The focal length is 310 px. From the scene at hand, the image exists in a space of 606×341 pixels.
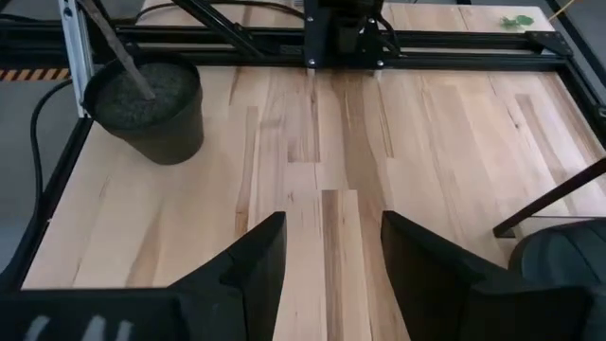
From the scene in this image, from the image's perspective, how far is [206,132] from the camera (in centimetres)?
42.5

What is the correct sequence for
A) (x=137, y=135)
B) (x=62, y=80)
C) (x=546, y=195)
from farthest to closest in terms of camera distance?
1. (x=62, y=80)
2. (x=137, y=135)
3. (x=546, y=195)

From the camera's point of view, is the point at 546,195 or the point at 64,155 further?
the point at 64,155

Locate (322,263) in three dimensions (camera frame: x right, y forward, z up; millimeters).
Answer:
(14, 339, -103)

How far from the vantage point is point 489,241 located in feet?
1.183

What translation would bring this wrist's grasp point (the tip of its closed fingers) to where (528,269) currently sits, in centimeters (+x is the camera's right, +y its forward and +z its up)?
(18.9, 16.7, -7.2)

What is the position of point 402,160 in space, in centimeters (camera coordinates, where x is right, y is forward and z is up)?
(12.5, 41.4, 1.4)

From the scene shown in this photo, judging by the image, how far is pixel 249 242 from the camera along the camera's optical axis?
0.078m

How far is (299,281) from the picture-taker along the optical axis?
0.329 meters

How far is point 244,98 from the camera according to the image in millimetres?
459

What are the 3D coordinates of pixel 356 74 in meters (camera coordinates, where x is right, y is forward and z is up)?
(0.075, 0.495, 0.156)

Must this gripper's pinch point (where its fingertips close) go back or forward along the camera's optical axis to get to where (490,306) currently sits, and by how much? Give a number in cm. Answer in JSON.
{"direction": "back", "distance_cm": 5.6}

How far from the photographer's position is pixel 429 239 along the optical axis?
0.270 ft

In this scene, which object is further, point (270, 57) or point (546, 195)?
point (270, 57)

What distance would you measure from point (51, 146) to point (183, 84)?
0.713ft

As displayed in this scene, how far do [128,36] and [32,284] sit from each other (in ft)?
1.244

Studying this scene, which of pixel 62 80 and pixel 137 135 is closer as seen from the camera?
pixel 137 135

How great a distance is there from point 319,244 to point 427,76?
0.335 meters

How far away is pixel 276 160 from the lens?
0.406m

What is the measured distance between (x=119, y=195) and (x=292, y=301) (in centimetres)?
24.5

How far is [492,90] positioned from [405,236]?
506mm

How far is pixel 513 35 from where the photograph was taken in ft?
1.746

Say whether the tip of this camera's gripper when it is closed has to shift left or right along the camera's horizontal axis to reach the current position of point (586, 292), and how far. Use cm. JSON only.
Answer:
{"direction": "right", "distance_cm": 2.4}

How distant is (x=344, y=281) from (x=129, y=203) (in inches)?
10.63

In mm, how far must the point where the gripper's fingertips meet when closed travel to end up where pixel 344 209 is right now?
268

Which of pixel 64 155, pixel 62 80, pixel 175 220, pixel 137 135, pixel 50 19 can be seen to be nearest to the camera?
pixel 137 135

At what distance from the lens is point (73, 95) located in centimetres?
45.0
